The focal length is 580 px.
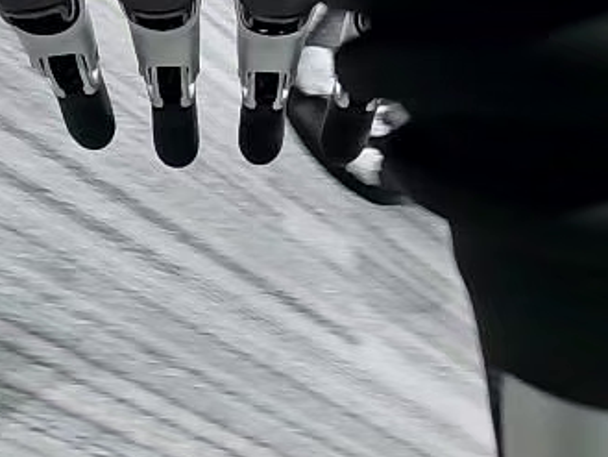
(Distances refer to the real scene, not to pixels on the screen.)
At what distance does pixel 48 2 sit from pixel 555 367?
0.361ft

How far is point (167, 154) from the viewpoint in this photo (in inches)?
7.86

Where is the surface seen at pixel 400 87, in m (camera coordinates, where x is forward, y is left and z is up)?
(0.065, -0.010, 0.015)

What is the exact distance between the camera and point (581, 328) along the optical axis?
0.217 ft

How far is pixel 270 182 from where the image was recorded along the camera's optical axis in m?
0.541

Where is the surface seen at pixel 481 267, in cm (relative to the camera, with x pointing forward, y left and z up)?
(7.0, -2.0, -0.5)

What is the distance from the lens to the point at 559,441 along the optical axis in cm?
7.4

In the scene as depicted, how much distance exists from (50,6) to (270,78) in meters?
0.070

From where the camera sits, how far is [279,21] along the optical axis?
0.496 feet

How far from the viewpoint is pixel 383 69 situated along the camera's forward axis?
6.5cm

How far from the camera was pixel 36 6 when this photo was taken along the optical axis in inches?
4.54

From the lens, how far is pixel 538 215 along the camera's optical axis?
0.061 metres

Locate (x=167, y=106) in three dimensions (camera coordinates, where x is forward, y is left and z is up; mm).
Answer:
(181, 43, 38)

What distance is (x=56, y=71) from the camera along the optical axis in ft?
0.480

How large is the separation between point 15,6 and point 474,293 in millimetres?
101
